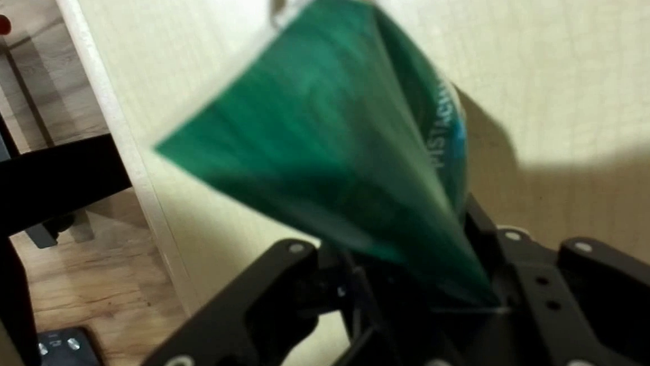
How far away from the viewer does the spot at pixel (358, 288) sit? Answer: About 97 mm.
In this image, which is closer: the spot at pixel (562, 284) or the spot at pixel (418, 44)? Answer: The spot at pixel (562, 284).
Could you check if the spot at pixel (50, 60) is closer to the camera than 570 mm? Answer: No.
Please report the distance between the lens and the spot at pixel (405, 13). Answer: About 215 mm.
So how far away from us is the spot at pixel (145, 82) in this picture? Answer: About 266 mm.
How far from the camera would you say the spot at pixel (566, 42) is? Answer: About 200 mm.
